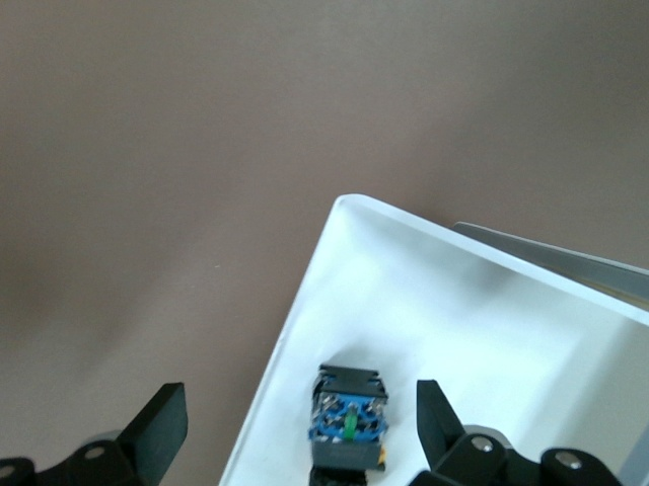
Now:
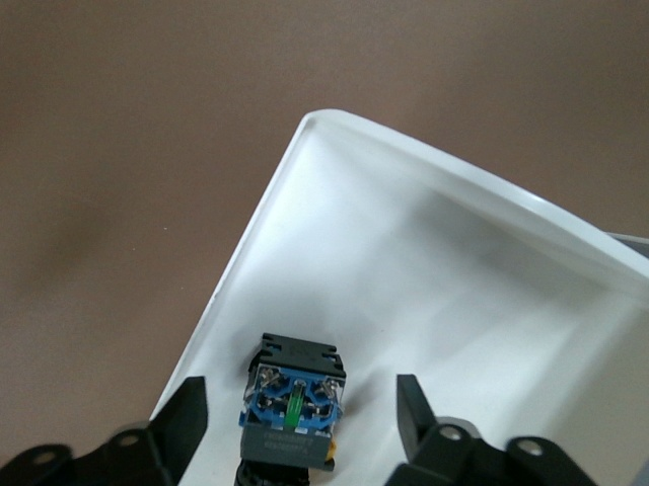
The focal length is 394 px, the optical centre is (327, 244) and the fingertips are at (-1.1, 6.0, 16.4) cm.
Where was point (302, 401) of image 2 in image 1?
[356, 419]
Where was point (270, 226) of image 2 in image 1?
[318, 284]
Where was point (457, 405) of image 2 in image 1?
[483, 412]
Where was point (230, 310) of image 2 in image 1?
[293, 350]
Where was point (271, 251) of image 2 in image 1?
[320, 302]
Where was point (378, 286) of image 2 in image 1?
[408, 321]
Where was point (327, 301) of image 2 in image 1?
[368, 336]
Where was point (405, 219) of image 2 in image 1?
[422, 271]
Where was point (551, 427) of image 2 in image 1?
[569, 424]
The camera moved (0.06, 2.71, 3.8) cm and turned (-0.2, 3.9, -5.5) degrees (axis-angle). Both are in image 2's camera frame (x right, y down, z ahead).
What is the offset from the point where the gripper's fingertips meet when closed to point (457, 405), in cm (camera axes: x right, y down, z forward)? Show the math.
In image 1: (483, 412)
Lens distortion: small
With the camera's turn undone = (483, 412) rotated by (0.2, -3.9, 5.5) degrees = (436, 419)
Parallax in x = 436 - 457 = -21 px
Pixels from centre = 436 - 327 = 109 px
Depth = (focal length * move right - pixels from centre * move ahead) / parallax = (394 * 0.06 - 109 * 3.8) / (-21) = (23.64 - 414.2) / (-21) = -390.56 / (-21) = 18.6 cm
Right of the camera = (x - centre x) * depth / focal length = (457 - 327) * 18.6 / 394 = 6.1 cm
Down from the camera = (y - centre y) * depth / focal length = (405 - 244) * 18.6 / 394 = 7.6 cm
Offset = (right, down, depth) - fingertips = (6.1, 7.6, 18.6) - (-1.1, 6.0, 16.4) = (7.2, 1.6, 2.2) cm
Between the fingers? no
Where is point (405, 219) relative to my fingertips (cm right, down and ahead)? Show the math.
In image 1: (422, 271)
Lens distortion: small
With the camera's turn undone = (422, 271) rotated by (0.2, -3.9, 5.5) degrees = (391, 277)
Parallax in y = 277 - 219 = 58 px
Pixels from centre = 277 - 244 = 33 px
Depth = (focal length * move down - pixels from centre * move ahead) / parallax = (394 * 2.71 - 33 * 3.8) / 58 = (1067.74 - 125.4) / 58 = 942.34 / 58 = 16.2 cm
Right of the camera = (x - centre x) * depth / focal length = (405 - 327) * 16.2 / 394 = 3.2 cm
Down from the camera = (y - centre y) * depth / focal length = (219 - 244) * 16.2 / 394 = -1.0 cm
Offset = (right, down, depth) - fingertips = (3.2, -1.0, 16.2) - (-1.1, 6.0, 16.4) = (4.3, -7.0, -0.2) cm
Between the fingers? no
